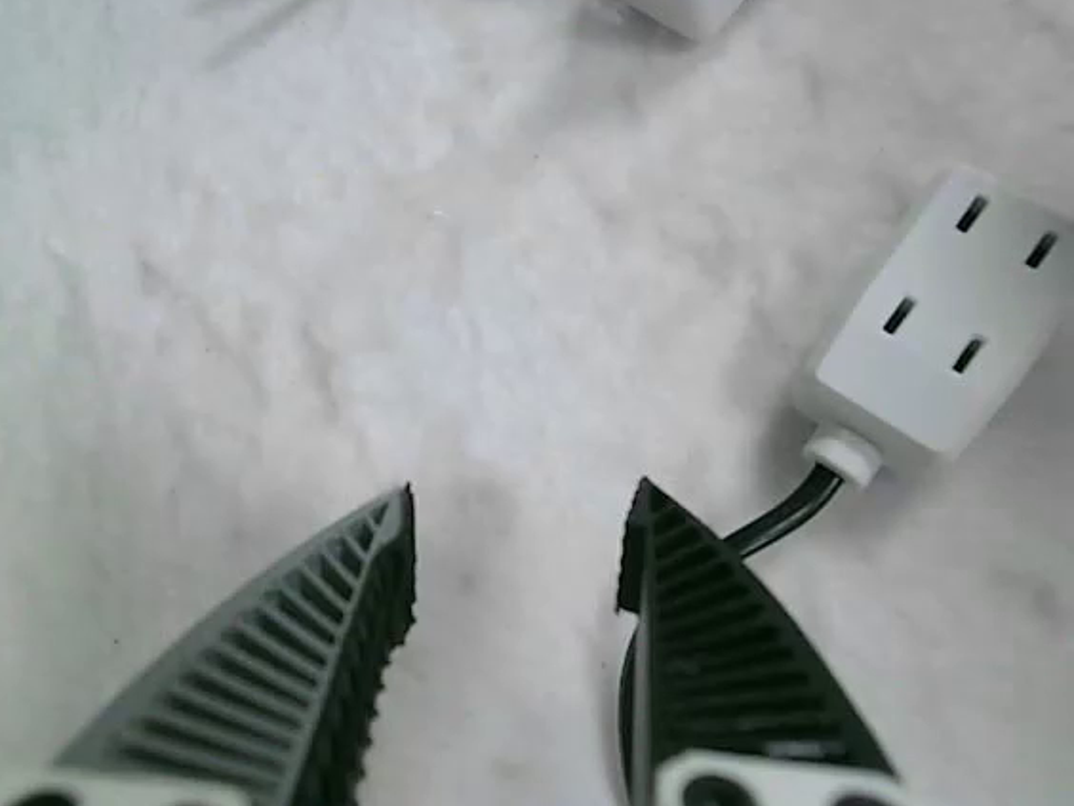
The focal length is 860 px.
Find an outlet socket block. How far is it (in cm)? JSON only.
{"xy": [937, 322], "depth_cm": 13.8}
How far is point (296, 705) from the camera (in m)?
0.09
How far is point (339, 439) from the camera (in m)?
0.18
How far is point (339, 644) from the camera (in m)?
0.10
